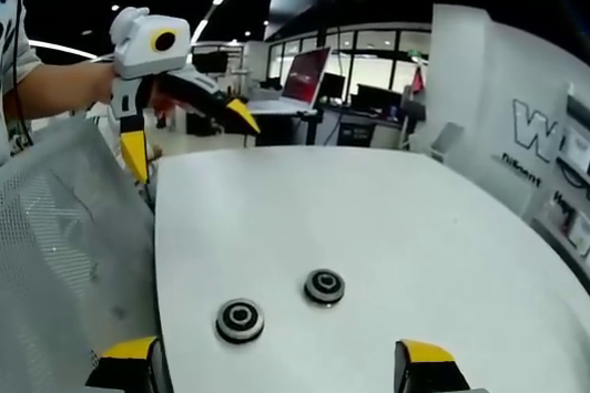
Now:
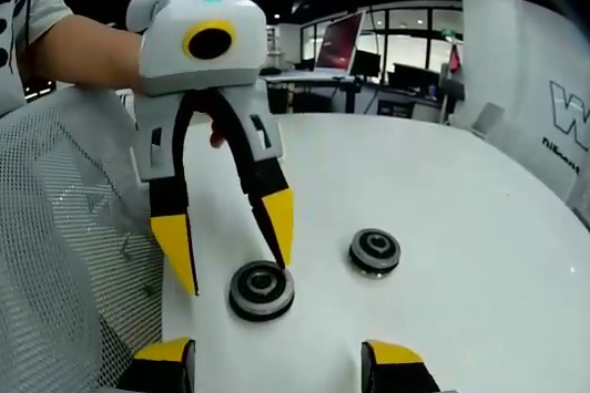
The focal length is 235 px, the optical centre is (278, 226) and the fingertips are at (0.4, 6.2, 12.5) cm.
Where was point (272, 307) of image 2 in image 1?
[249, 333]
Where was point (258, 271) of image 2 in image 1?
[238, 307]
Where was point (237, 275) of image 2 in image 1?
[222, 308]
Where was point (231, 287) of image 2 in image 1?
[217, 319]
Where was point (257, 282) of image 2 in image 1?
[237, 315]
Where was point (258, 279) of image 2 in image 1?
[238, 313]
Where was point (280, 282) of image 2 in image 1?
[253, 315]
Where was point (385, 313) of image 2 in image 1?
[334, 334]
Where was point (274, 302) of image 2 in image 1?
[250, 330]
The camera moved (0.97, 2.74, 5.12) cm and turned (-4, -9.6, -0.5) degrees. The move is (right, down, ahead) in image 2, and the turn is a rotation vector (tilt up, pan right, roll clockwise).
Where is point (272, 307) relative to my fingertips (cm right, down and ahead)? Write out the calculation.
Match in image 1: (249, 333)
Lens distortion: too large to triangulate
Depth ~ 13.6 cm
Right of the camera ~ -0.4 cm
Down from the camera ~ 4.9 cm
From the fingertips = (right, down, depth) - fingertips = (-0.4, 4.9, 13.6) - (0.4, 6.2, 12.5) = (-0.8, -1.3, 1.1) cm
Between the fingers? maybe
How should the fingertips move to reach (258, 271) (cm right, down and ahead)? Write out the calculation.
Match in image 1: (238, 307)
Lens distortion: too large to triangulate
Depth ~ 15.6 cm
Right of the camera = (x - centre x) * depth / focal length = (258 - 278) * 15.6 / 235 = -1.3 cm
Down from the camera = (y - centre y) * depth / focal length = (271 - 226) * 15.6 / 235 = 3.0 cm
From the fingertips = (right, down, depth) - fingertips = (-1.3, 3.0, 15.6) - (0.4, 6.2, 12.5) = (-1.7, -3.2, 3.1) cm
Between the fingers? no
